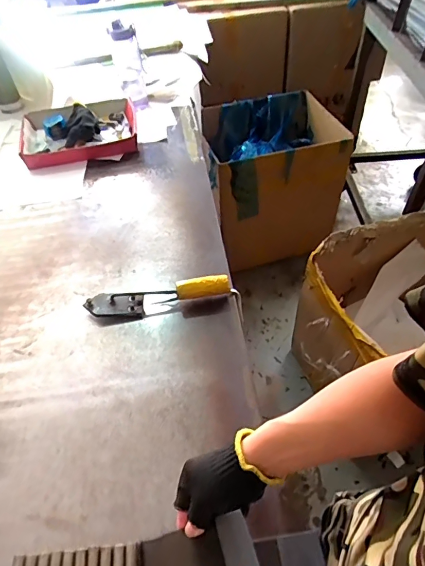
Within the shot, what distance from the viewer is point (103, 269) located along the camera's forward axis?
843mm

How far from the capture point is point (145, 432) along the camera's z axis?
0.62m

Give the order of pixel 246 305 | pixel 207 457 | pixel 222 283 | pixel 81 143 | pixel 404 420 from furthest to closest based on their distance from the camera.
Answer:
pixel 246 305 → pixel 81 143 → pixel 222 283 → pixel 207 457 → pixel 404 420

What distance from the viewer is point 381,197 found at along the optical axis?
7.255 feet

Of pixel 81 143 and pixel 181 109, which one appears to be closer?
pixel 81 143

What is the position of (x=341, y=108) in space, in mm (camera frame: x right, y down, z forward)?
(660, -897, 2078)

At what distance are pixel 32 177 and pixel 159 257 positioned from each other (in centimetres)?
46.6

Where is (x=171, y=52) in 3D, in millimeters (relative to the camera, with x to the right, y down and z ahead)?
(-157, -878, 1543)

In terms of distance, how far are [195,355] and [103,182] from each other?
22.34 inches

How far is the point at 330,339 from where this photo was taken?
1206 mm

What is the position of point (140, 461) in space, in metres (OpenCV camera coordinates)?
(-0.106, 0.264, 0.598)

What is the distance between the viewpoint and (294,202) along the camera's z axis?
1654 millimetres

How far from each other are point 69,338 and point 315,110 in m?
1.45

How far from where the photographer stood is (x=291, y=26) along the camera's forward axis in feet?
6.22

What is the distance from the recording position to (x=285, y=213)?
1.67 metres

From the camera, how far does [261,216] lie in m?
1.64

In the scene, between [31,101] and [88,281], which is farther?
[31,101]

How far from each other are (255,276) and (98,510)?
1.29 m

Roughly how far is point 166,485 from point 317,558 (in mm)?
214

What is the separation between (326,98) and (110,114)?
1.32 metres

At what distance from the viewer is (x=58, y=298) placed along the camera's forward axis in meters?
0.80

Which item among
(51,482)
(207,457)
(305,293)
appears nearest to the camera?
(207,457)
